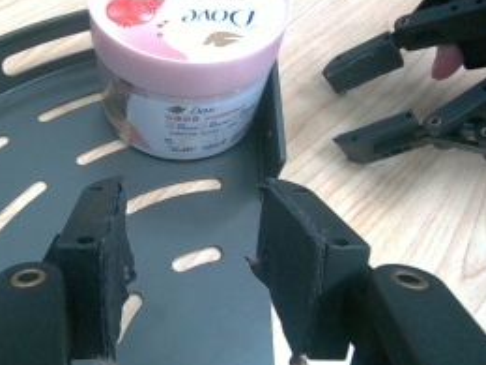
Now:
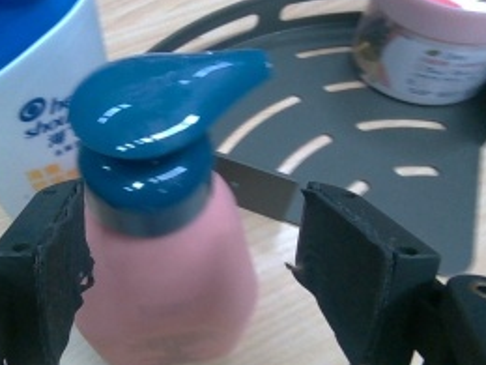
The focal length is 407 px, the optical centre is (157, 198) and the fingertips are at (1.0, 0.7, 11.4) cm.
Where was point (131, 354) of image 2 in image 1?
out of view
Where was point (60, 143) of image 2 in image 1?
out of view
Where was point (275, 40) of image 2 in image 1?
[8, 102]
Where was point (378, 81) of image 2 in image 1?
[135, 141]
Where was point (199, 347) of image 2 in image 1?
out of view
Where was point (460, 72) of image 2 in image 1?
[216, 122]
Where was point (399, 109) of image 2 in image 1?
[168, 170]
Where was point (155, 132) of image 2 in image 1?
out of view
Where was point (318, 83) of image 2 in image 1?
[69, 154]
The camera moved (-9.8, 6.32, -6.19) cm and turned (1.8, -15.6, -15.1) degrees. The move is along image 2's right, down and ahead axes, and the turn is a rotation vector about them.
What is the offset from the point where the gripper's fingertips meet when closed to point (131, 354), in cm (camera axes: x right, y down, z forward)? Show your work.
Same point in image 1: out of view, so can't triangulate
Estimated depth ~ 17.3 cm
Right of the camera = (x - centre x) * depth / focal length = (131 - 157) * 17.3 / 407 = -1.1 cm
Down from the camera = (y - centre y) * depth / focal length = (354 - 198) * 17.3 / 407 = 6.6 cm
Offset = (right, down, depth) - fingertips = (-1.1, 6.6, 17.3) - (1.0, 0.7, 11.4) = (-2.1, 5.9, 5.9) cm
Would closing now pinch that exact spot? no
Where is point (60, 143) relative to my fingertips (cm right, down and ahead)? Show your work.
Same point in image 1: out of view, so can't triangulate
Estimated depth ~ 14.7 cm
Right of the camera = (x - centre x) * depth / focal length = (60 - 157) * 14.7 / 407 = -3.5 cm
Down from the camera = (y - centre y) * depth / focal length = (143 - 198) * 14.7 / 407 = -2.0 cm
Offset = (right, down, depth) - fingertips = (-3.5, -2.0, 14.7) - (1.0, 0.7, 11.4) = (-4.5, -2.7, 3.3) cm
Would closing now pinch that exact spot? no
